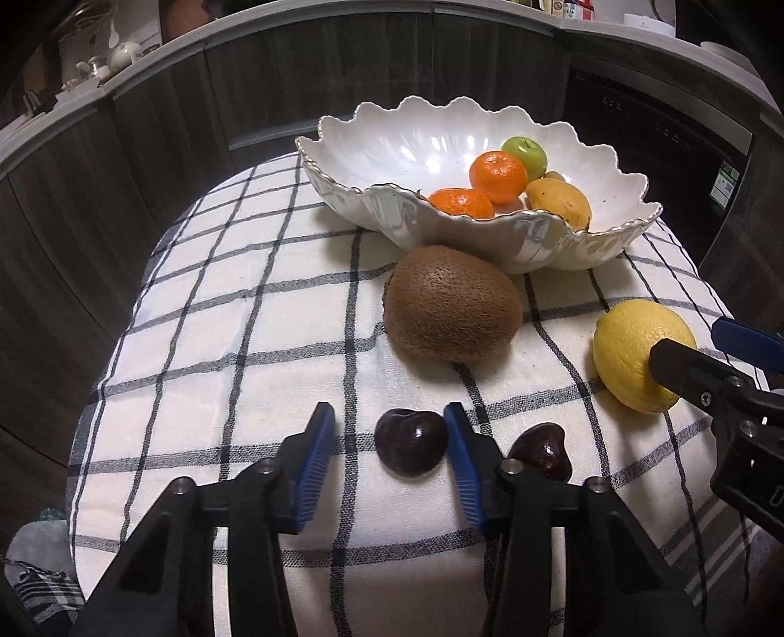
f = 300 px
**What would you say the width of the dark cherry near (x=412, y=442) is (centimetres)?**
Maybe 2.8cm.

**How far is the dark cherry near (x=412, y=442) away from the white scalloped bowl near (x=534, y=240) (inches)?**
Roughly 3.9in in a straight line.

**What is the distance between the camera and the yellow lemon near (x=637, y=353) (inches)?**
Looks like 3.9in.

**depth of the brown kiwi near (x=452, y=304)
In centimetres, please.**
11.4cm from the camera.

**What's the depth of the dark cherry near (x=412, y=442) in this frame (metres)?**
0.102m from the camera.

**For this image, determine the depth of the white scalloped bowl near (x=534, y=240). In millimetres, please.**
Roughly 117mm.

